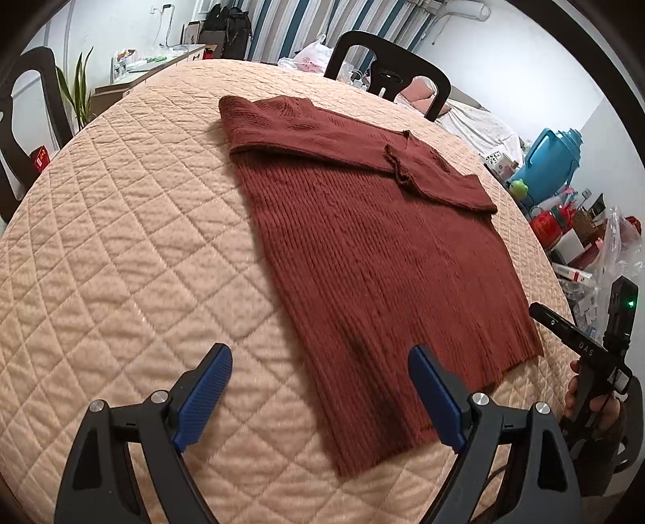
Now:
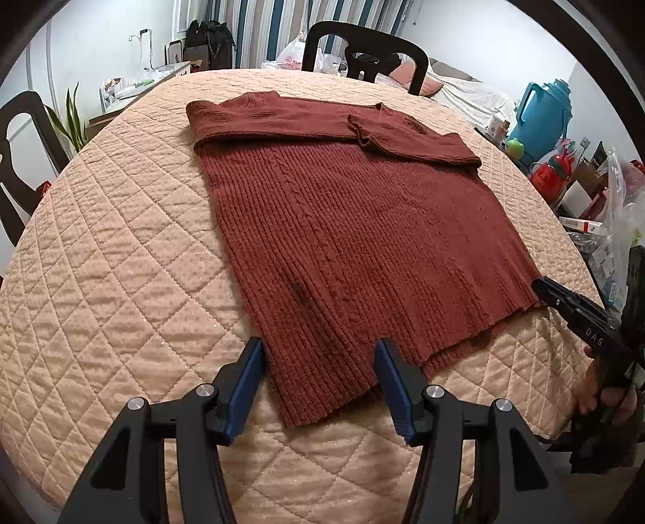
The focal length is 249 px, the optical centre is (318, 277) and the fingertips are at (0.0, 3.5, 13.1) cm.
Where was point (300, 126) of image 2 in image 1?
[342, 149]
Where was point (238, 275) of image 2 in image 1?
[297, 328]
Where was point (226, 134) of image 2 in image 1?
[269, 146]
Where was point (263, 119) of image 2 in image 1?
[303, 132]
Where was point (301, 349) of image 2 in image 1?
[357, 405]
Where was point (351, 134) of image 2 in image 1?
[389, 167]
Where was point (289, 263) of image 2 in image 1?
[346, 317]
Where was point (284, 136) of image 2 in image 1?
[327, 159]
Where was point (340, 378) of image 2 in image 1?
[390, 432]
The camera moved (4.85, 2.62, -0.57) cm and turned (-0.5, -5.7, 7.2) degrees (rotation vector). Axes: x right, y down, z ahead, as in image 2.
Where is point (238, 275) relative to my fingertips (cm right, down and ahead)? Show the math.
In image 1: (297, 328)
Lens distortion: small
Without the rotation = (297, 328) rotated by (0.5, 5.7, -7.2) degrees = (328, 326)
Parallax in x = 328 − 238 = 90 px
Pixels from centre = 328 − 318 = 10 px
Depth = (focal length × move right − pixels from centre × move ahead) / parallax = (249 × 4.85 − 10 × (-0.57)) / 90 = (1207.65 − (-5.7)) / 90 = 1213.35 / 90 = 13.5 cm
Right of the camera = (x − centre x) × depth / focal length = (238 − 318) × 13.5 / 249 = -4.3 cm
Down from the camera = (y − centre y) × depth / focal length = (275 − 277) × 13.5 / 249 = -0.1 cm
From the fingertips = (right, down, depth) − fingertips = (-4.3, -0.1, 13.5) − (0.0, 3.5, 13.1) = (-4.3, -3.6, 0.4) cm
Would the fingertips close on that exact spot? no
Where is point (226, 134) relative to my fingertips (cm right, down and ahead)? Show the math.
In image 1: (269, 146)
Lens distortion: too large to triangulate
Depth by eye ≈ 18.7 cm
Right of the camera ≈ -8.3 cm
Down from the camera ≈ -12.9 cm
From the fingertips = (right, down, depth) − fingertips = (-8.3, -12.9, 18.7) − (0.0, 3.5, 13.1) = (-8.3, -16.4, 5.6) cm
Would the fingertips close on that exact spot? no
